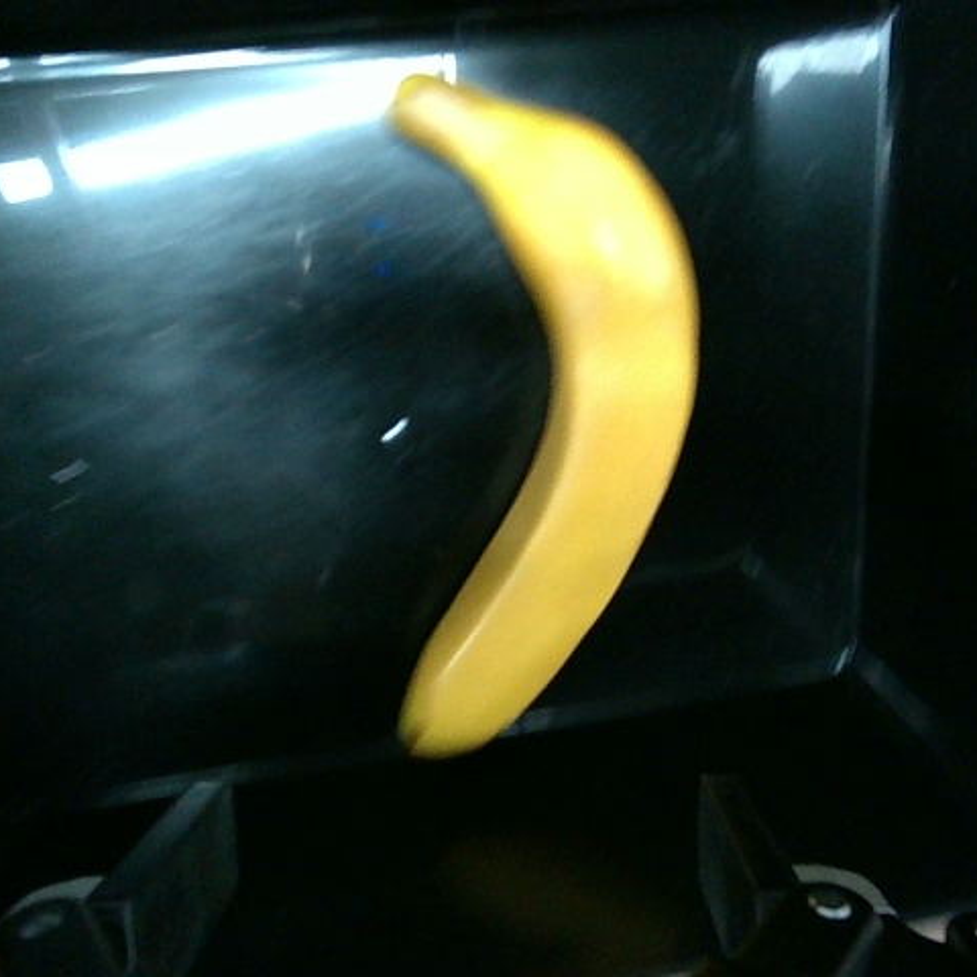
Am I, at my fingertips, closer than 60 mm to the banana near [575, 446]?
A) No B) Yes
A

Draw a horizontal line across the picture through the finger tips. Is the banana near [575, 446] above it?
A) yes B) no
A

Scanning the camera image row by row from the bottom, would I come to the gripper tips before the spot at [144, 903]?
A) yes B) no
B

